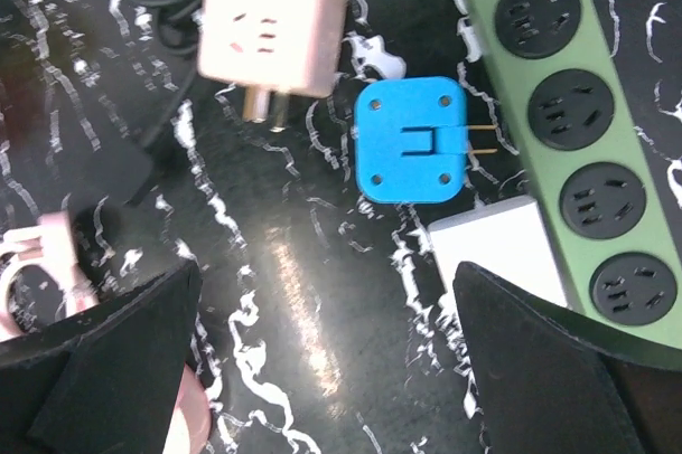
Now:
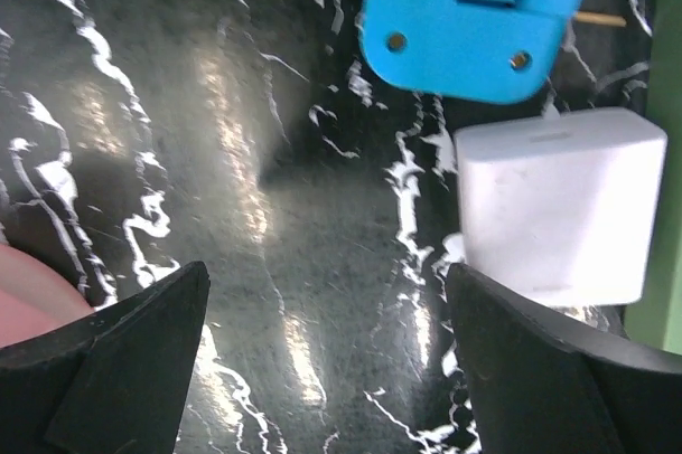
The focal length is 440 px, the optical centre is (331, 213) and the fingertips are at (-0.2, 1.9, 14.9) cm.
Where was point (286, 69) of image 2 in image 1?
[323, 204]
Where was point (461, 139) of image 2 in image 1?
[428, 227]
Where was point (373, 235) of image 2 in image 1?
[390, 303]
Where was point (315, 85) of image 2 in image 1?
[340, 210]
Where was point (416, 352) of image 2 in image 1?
[441, 398]
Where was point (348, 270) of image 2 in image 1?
[379, 332]
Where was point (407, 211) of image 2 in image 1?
[409, 282]
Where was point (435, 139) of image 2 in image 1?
[415, 231]
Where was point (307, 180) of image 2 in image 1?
[343, 270]
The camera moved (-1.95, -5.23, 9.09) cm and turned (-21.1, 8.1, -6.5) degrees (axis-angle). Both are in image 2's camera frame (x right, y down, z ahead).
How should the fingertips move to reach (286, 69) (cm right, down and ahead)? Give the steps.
In image 1: (323, 204)
Lens distortion: small
With the camera's turn undone = (323, 204) rotated by (21.1, -8.1, 6.5) degrees = (267, 27)
Disparity in y = 27 - 69 = -42 px
Pixels from centre = 27 - 213 = -186 px
Depth = (focal length * move down - pixels from centre * move ahead) / disparity = (440 * (-5.23) - (-186) * 9.09) / (-42) = (-2301.2 - (-1690.74)) / (-42) = -610.46 / (-42) = 14.5 cm
Right of the camera = (x - centre x) * depth / focal length = (286 - 331) * 14.5 / 440 = -1.5 cm
Down from the camera = (y - centre y) * depth / focal length = (69 - 213) * 14.5 / 440 = -4.7 cm
Offset = (right, down, depth) - fingertips = (-1.5, -4.7, 14.5) - (-0.2, 1.9, 14.9) = (-1.3, -6.6, -0.4) cm
Would closing now pinch that exact spot? no
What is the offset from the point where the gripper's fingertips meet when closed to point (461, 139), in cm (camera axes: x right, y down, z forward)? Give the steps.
In image 1: (428, 227)
Lens distortion: small
With the camera's turn undone = (428, 227) rotated by (21.1, -8.1, 6.5) degrees = (374, 69)
Disparity in x = 374 - 461 = -87 px
Pixels from centre = 374 - 331 = 43 px
Depth = (focal length * move right - pixels from centre * move ahead) / disparity = (440 * (-1.95) - 43 * 9.09) / (-87) = (-858 - 390.87) / (-87) = -1248.87 / (-87) = 14.4 cm
Right of the camera = (x - centre x) * depth / focal length = (461 - 331) * 14.4 / 440 = 4.3 cm
Down from the camera = (y - centre y) * depth / focal length = (139 - 213) * 14.4 / 440 = -2.4 cm
Offset = (right, down, depth) - fingertips = (4.3, -2.4, 14.4) - (-0.2, 1.9, 14.9) = (4.5, -4.3, -0.5) cm
Would closing now pinch that exact spot? no
